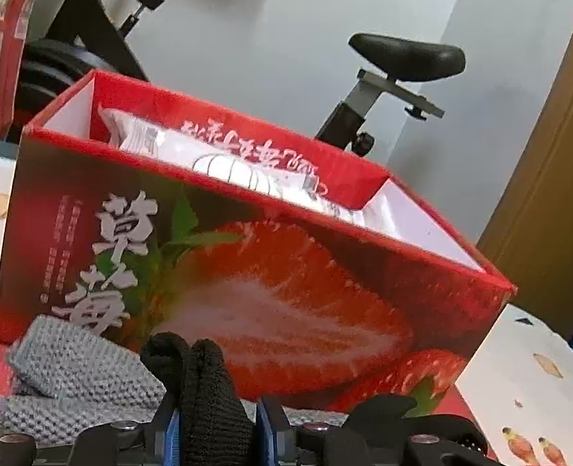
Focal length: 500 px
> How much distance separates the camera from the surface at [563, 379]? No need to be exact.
The surface at [563, 379] sits about 22 inches away.
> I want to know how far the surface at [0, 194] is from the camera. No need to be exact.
Its depth is about 15 inches.
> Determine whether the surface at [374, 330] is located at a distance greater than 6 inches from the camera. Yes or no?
Yes.
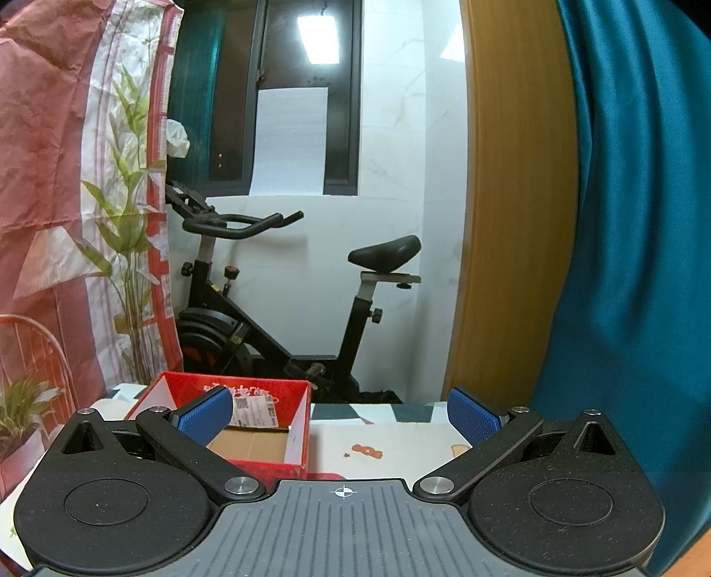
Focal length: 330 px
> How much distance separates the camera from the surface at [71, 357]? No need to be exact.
The surface at [71, 357] sits about 22 inches away.
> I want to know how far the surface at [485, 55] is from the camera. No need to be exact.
Its depth is about 22 inches.
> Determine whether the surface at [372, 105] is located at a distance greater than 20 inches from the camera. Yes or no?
Yes.
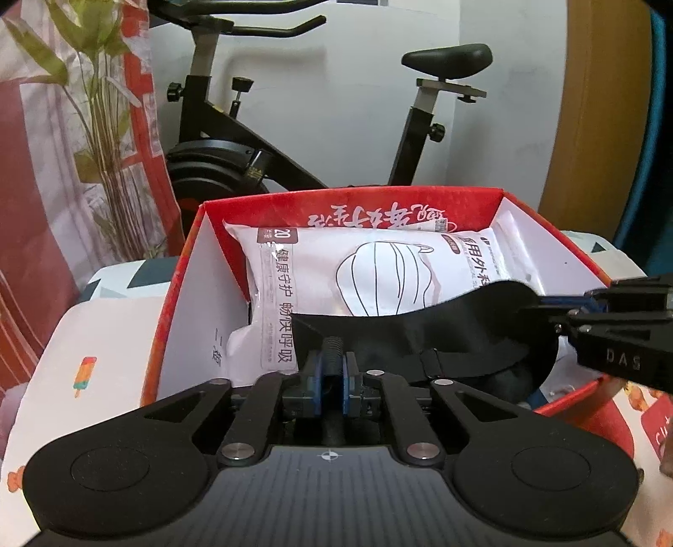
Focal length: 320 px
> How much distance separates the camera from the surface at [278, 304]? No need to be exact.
The surface at [278, 304] sits about 8 inches away.
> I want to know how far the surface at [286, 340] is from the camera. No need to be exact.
Its depth is about 7 inches.
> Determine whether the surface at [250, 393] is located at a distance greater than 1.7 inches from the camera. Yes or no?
Yes.
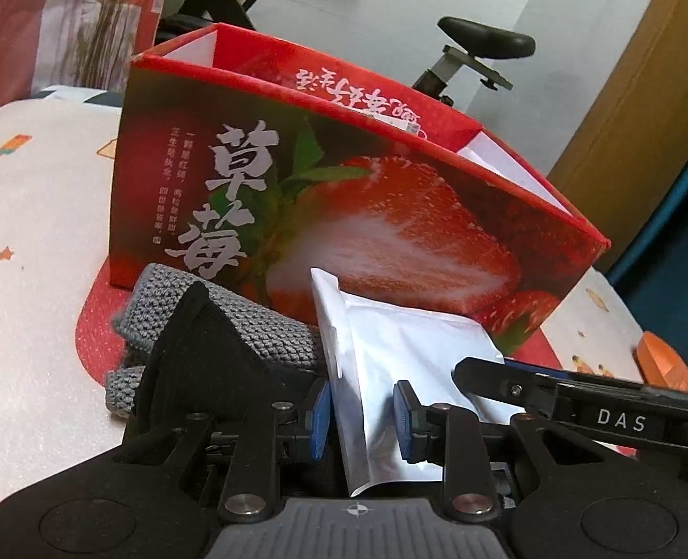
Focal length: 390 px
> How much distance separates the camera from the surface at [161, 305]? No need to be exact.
The surface at [161, 305] sits about 6 inches away.
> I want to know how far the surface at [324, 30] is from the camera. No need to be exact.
Its depth is about 37 inches.
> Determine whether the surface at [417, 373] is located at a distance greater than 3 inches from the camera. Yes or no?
Yes.
